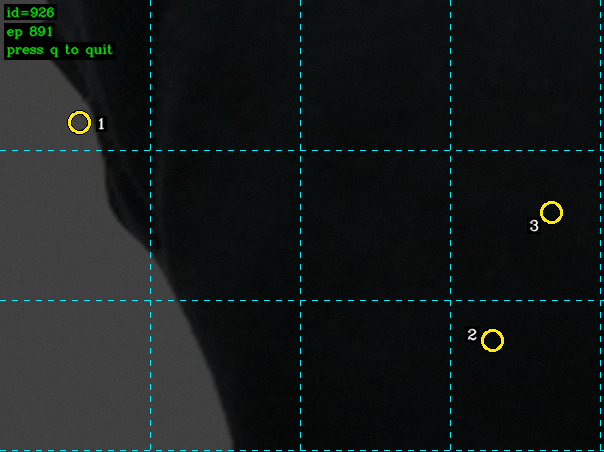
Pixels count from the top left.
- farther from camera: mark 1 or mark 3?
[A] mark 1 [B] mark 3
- [A] mark 1
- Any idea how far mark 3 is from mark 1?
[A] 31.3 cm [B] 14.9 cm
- [A] 31.3 cm
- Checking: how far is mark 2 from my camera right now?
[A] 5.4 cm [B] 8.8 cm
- [A] 5.4 cm
